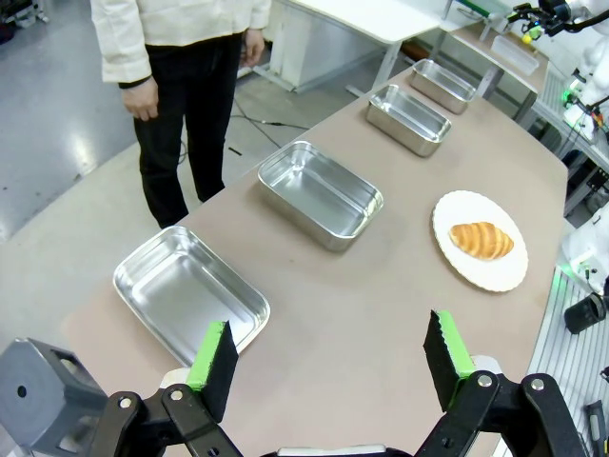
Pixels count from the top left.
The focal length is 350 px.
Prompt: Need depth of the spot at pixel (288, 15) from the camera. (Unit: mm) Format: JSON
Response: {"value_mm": 1899}

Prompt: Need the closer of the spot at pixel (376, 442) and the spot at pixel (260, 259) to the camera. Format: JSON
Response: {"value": "spot at pixel (376, 442)"}

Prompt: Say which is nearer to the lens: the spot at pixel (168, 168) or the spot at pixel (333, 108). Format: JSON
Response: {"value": "spot at pixel (168, 168)"}

